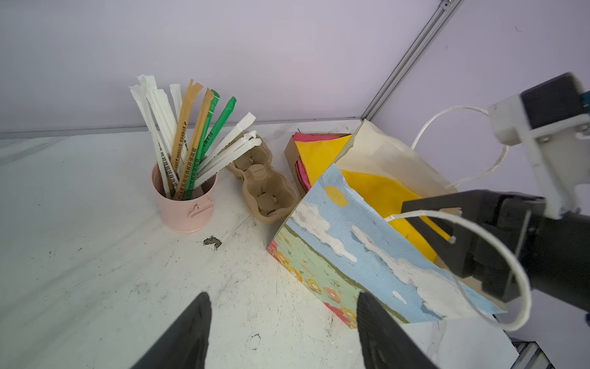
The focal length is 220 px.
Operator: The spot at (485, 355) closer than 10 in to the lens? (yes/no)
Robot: No
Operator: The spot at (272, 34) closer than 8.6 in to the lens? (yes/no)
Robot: No
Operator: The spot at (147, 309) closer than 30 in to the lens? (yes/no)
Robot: Yes
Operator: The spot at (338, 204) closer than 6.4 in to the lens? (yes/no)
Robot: No
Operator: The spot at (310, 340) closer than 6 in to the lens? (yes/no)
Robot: No
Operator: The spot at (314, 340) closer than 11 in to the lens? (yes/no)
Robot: No
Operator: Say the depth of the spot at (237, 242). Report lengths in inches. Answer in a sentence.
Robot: In this image, the depth of the spot at (237, 242) is roughly 16.6 in.
